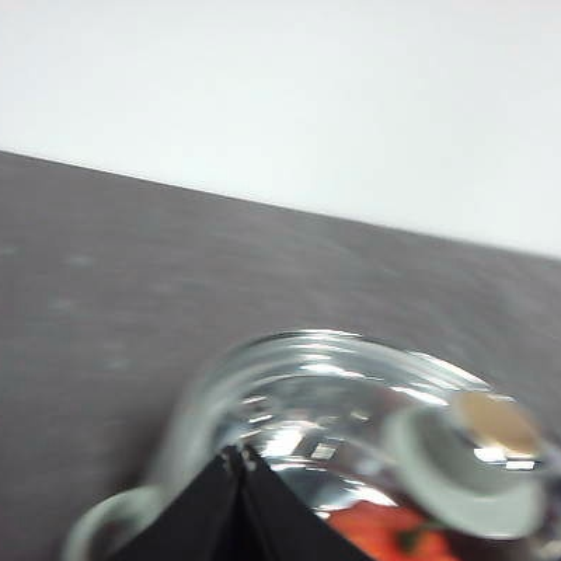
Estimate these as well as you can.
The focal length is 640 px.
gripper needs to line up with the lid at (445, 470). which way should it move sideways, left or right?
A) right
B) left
A)
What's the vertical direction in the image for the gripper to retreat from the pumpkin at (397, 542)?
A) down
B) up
B)
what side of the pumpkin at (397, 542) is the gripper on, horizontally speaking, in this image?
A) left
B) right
A)
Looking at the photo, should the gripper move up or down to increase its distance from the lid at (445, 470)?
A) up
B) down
A)
